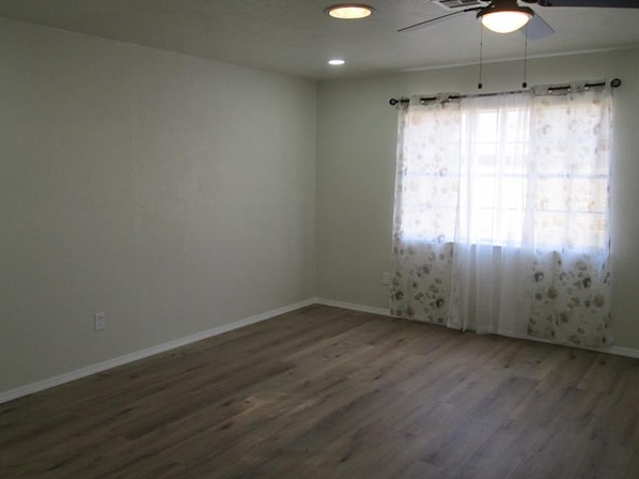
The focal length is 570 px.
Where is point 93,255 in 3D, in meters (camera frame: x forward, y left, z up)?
(4.06, 1.63, -0.11)

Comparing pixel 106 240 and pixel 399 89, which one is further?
pixel 399 89

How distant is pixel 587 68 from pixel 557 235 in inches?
54.0

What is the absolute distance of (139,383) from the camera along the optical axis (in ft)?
12.9

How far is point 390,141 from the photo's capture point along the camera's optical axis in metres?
5.66

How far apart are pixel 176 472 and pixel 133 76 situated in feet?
9.39

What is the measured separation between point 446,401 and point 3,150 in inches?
128

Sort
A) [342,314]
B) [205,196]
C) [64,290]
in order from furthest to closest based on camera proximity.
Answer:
[342,314], [205,196], [64,290]

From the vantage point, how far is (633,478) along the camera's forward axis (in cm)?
280

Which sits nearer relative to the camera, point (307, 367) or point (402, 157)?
point (307, 367)

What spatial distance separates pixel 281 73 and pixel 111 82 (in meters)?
1.90

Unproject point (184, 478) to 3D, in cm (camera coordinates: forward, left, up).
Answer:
(275, 66, -116)

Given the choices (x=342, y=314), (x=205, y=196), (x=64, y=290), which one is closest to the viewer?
(x=64, y=290)

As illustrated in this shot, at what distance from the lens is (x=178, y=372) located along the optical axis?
416cm

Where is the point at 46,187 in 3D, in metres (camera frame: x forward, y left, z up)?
(3.74, 1.82, 0.35)

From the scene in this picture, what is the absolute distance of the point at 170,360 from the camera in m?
4.40

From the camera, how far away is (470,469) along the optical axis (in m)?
2.86

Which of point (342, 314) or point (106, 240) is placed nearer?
point (106, 240)

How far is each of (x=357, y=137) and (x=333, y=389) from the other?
289 cm

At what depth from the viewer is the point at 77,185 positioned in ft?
12.9

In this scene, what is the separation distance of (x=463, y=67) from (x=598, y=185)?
1590 mm

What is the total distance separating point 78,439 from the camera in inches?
123

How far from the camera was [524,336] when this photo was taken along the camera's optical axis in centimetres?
503
